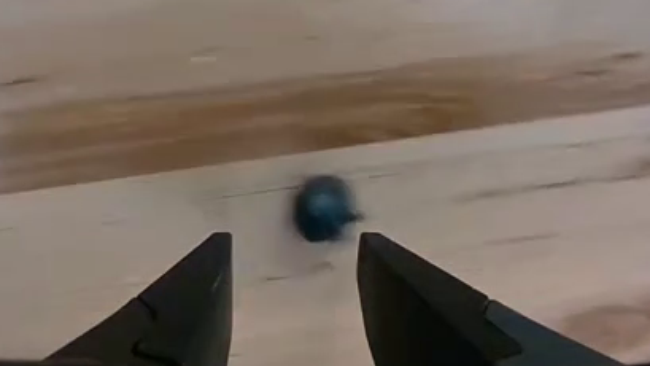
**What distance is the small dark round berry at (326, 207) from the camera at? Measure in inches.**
~4.7 inches

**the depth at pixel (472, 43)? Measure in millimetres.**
~110 millimetres

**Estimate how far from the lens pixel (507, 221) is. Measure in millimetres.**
~132 millimetres

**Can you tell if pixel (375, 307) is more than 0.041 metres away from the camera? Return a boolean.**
true

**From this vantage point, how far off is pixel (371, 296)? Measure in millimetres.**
~99 millimetres

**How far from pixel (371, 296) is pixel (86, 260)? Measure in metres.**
~0.066 metres

